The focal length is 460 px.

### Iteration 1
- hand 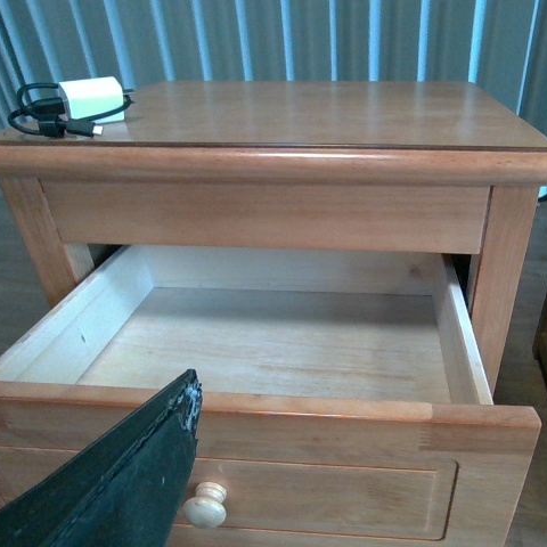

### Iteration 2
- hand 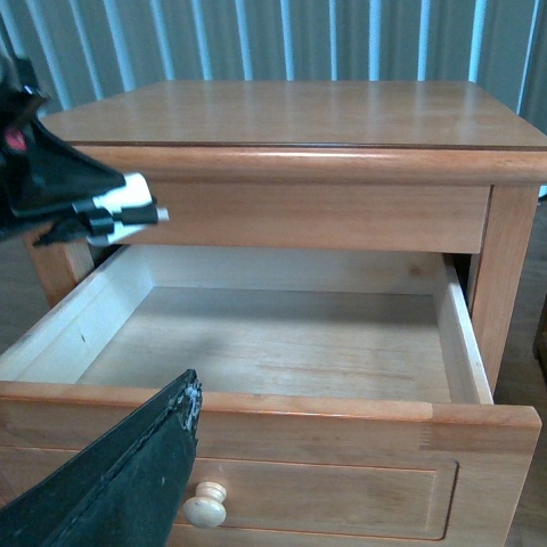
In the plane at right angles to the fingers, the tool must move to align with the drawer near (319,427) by 2.0 centimetres to the left and 12.3 centimetres down.
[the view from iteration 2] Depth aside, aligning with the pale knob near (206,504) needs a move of 8.6 centimetres to the left and 17.4 centimetres down.
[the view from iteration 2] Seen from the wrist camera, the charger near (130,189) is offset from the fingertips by 12.4 centimetres to the left.
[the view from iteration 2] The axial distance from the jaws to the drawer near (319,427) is 9.7 centimetres.
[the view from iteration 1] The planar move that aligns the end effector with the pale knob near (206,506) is 8.6 centimetres to the left and 17.6 centimetres down.
